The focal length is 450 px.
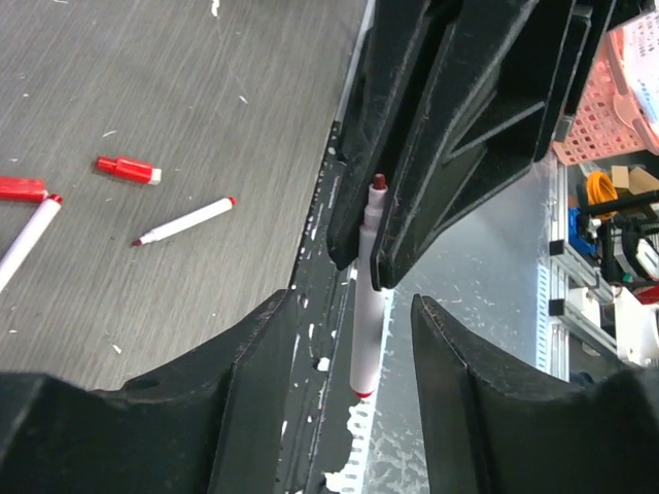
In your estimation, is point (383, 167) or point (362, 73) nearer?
point (383, 167)

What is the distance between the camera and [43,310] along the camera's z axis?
27.8 cm

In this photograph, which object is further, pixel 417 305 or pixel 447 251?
pixel 447 251

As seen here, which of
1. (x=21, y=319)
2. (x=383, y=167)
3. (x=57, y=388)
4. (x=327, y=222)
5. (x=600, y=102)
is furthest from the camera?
(x=600, y=102)

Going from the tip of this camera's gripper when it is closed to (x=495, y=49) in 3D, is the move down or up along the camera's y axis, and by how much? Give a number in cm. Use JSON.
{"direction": "up", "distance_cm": 6.7}

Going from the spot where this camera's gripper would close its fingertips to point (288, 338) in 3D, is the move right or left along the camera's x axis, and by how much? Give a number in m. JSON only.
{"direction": "left", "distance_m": 0.020}

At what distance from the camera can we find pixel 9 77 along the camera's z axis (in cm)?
29.0

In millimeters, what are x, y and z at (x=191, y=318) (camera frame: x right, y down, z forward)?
(-102, 53, 336)

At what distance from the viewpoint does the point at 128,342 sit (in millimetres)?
305

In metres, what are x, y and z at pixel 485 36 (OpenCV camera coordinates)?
(0.039, -0.052, 0.107)

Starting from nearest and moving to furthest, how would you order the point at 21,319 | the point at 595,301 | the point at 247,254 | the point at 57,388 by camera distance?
the point at 57,388 → the point at 21,319 → the point at 247,254 → the point at 595,301

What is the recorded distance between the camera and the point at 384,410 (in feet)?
1.45

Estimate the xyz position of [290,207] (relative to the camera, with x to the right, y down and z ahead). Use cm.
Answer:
(-3.5, -3.7, 41.7)

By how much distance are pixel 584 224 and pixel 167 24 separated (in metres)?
3.25

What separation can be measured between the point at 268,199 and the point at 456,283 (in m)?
0.29

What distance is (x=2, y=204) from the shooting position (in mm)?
275

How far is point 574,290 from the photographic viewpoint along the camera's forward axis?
80.3cm

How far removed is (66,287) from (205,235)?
0.336ft

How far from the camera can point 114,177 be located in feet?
1.05

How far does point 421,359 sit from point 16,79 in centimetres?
31.3

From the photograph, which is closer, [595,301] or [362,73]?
[362,73]

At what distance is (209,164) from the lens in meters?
0.37

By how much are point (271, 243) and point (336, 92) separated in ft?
0.65

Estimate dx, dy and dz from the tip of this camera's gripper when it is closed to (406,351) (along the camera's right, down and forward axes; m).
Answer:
(0.076, 0.095, 0.329)

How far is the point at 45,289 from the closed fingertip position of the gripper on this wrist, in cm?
22.3

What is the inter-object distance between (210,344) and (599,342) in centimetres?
90.0

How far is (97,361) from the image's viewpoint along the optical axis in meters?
0.29
